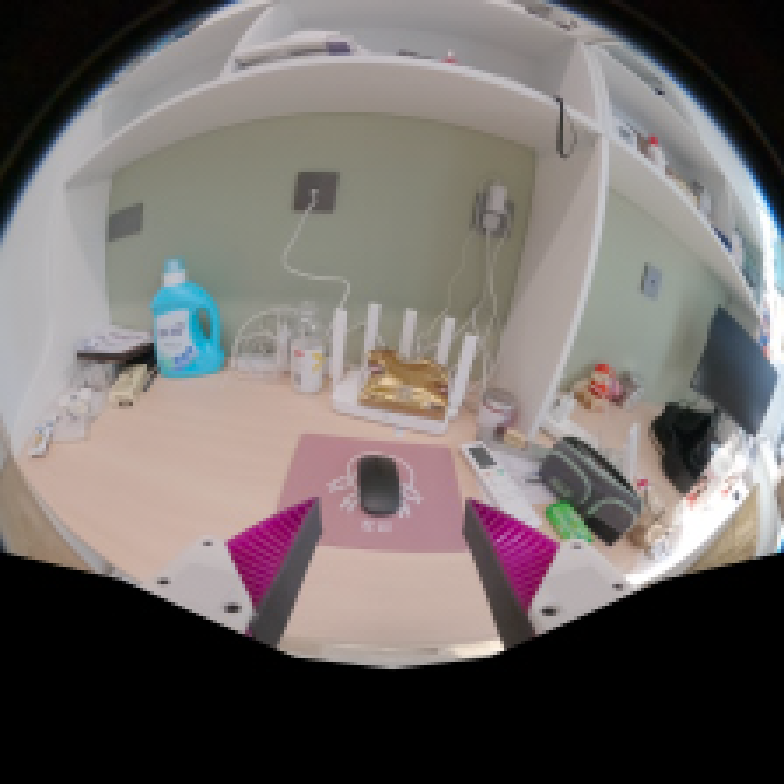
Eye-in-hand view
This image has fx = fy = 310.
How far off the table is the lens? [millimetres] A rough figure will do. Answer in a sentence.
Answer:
The lens's height over the table is 351 millimetres.
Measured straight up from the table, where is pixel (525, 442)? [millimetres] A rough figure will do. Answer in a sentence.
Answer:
Pixel (525, 442) is 35 millimetres above the table.
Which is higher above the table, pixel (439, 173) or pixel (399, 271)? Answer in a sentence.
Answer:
The one that's higher is pixel (439, 173).
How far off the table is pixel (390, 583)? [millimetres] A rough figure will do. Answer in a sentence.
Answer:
Relative to the table, the height of pixel (390, 583) is 0 millimetres.
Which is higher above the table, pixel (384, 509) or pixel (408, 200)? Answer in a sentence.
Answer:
The one that's higher is pixel (408, 200).
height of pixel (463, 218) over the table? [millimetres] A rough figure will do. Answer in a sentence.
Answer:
Relative to the table, the height of pixel (463, 218) is 383 millimetres.
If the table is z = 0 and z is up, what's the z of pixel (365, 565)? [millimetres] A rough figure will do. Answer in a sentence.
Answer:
Pixel (365, 565) is 0 millimetres above the table.
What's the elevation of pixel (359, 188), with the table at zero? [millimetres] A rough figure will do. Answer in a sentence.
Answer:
Pixel (359, 188) is 418 millimetres above the table.
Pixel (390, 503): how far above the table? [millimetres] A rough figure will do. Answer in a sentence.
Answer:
Pixel (390, 503) is 18 millimetres above the table.
